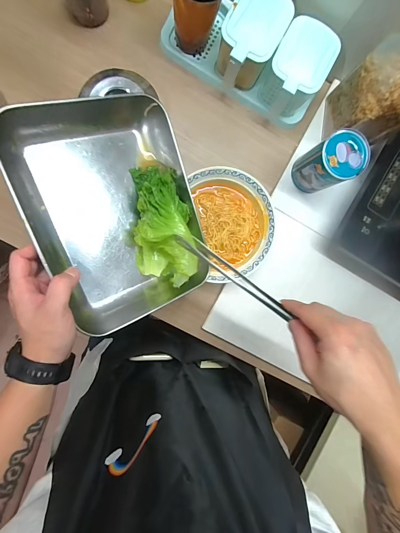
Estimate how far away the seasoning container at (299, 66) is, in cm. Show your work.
Endpoints: (322, 22), (275, 116)
Physical size ≈ 17.5 cm
Apparent size = √((322 − 275)² + (116 − 22)²) = 105 px
Focal length ≈ 280 px
Distance from the camera = focal length × physical size / apparent size = 280 × 17.5 / 105 = 46.7 cm
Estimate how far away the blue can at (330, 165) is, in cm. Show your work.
Endpoints: (296, 188), (366, 139)
Physical size ≈ 14.3 cm
Apparent size = √((366 − 296)² + (188 − 139)²) = 85 px
Distance from the camera = focal length × physical size / apparent size = 280 × 14.3 / 85 = 47.1 cm
